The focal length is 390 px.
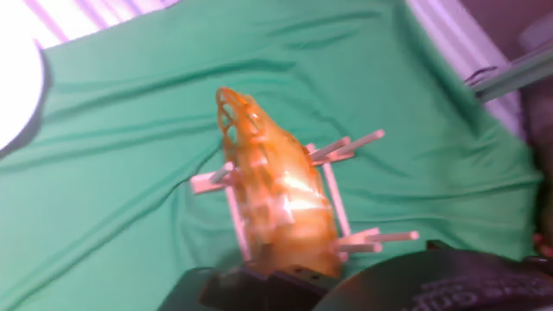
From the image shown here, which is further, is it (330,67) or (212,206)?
(330,67)

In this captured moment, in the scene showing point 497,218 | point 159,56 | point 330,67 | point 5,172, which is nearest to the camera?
point 5,172

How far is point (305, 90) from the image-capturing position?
1.721 ft

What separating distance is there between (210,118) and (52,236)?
20.6 cm

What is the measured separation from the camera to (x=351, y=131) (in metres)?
0.533

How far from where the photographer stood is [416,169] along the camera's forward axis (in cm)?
55.3

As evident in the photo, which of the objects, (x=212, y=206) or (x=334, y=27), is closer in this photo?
(x=212, y=206)

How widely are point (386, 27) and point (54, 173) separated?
0.484m

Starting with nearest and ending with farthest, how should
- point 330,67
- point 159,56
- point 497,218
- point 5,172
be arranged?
point 5,172 → point 159,56 → point 330,67 → point 497,218

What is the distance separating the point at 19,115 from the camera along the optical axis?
390 mm

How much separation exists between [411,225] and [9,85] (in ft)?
1.644

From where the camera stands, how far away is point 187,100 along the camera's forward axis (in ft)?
1.534

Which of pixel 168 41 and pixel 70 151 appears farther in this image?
pixel 168 41

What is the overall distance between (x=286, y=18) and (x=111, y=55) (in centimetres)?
23.1

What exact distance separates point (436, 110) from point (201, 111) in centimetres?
35.0

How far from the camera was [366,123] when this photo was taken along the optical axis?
544 mm

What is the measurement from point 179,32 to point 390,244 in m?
0.383

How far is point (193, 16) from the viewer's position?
0.494 metres

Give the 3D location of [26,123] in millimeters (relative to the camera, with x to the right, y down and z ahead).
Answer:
(-257, -33, 394)

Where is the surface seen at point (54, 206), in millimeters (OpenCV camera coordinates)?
(-230, 50, 395)

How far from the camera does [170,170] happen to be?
0.443m

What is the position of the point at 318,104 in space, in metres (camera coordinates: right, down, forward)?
(0.049, -0.070, 0.526)

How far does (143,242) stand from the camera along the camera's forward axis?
0.418 metres
